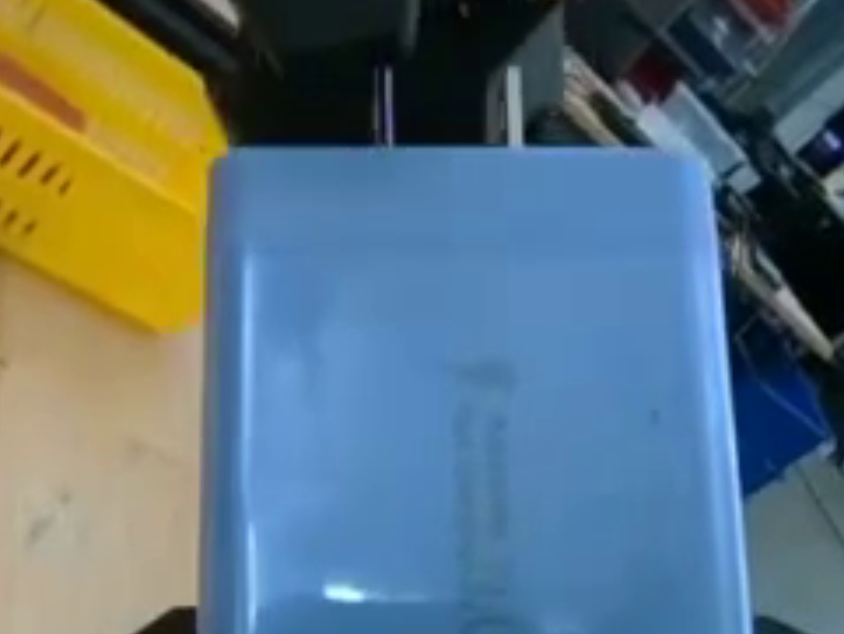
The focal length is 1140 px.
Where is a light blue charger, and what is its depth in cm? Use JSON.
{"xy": [474, 607], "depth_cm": 9.0}
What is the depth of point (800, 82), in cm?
468.2
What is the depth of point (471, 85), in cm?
17.9
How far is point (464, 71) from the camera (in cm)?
18.1
